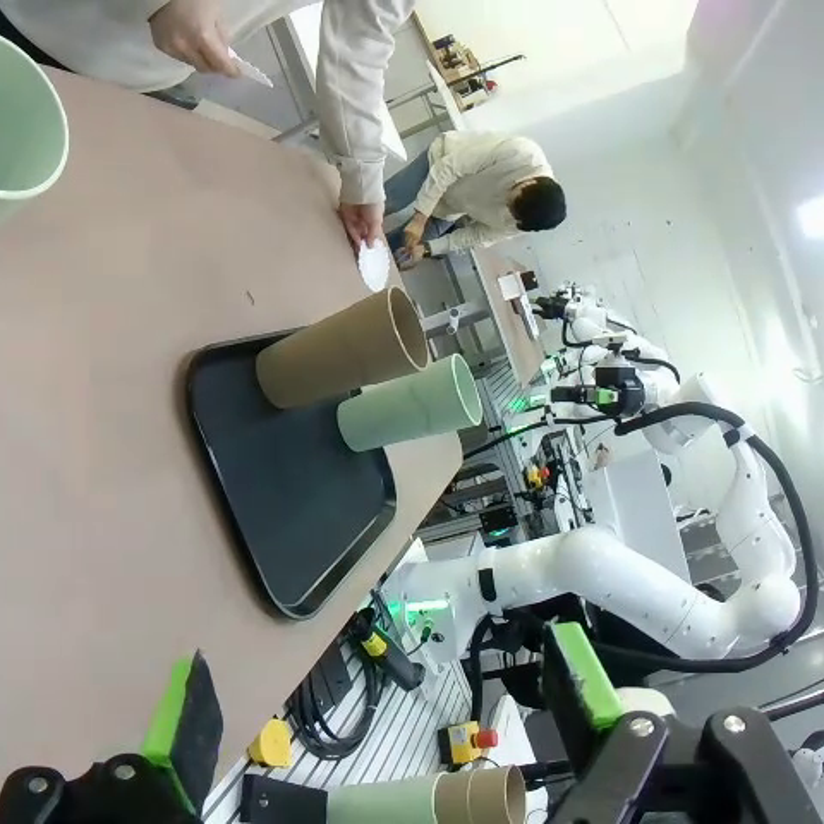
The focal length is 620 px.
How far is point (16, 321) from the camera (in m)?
0.358
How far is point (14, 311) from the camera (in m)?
0.357
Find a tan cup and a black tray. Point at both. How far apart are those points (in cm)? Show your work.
Tan cup: pixel (369, 344), depth ≈ 55.2 cm
Black tray: pixel (309, 502), depth ≈ 64.0 cm
Gap in the image plane ≈ 16.6 cm
Depth gap = 64.0 - 55.2 = 8.8 cm
Distance = √(gap in the image plane² + depth gap²) = √(16.6² + 8.8²) = 18.8 cm
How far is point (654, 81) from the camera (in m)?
3.682
